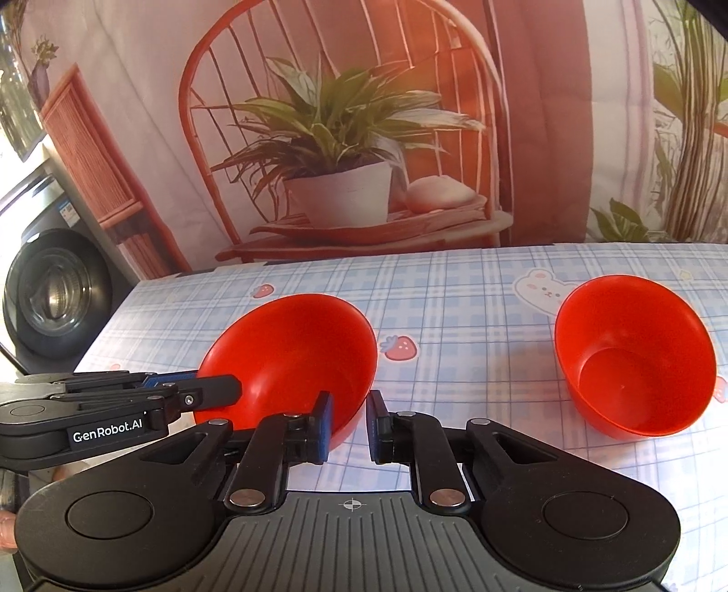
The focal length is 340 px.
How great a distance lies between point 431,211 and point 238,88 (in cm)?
29.2

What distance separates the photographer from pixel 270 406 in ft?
0.660

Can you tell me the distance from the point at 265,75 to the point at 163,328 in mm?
333

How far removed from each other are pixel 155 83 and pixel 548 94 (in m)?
0.488

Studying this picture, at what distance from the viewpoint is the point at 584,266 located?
260mm

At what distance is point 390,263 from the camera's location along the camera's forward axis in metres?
0.347

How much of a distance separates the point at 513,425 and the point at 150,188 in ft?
1.902

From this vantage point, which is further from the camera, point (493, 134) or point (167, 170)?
point (167, 170)

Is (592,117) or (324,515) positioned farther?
(592,117)

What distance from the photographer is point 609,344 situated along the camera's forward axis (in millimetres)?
190

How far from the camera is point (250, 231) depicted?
0.503 meters

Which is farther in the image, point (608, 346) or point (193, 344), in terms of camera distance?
point (193, 344)

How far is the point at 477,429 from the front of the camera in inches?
3.30

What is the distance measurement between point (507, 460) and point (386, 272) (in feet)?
0.923

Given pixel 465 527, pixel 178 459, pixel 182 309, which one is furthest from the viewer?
pixel 182 309

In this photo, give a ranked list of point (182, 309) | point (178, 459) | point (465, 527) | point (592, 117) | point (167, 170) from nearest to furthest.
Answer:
point (465, 527), point (178, 459), point (592, 117), point (182, 309), point (167, 170)

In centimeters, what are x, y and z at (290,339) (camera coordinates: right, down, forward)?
(-3.8, 1.3, 21.3)

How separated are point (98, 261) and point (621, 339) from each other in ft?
4.929

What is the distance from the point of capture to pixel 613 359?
187mm

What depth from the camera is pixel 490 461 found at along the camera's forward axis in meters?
0.068

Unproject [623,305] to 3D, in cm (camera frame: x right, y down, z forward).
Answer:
(18.7, -0.9, 17.7)

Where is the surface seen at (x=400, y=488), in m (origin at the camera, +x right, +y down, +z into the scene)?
(0.030, 0.103, 0.186)

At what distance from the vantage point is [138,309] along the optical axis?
0.446m
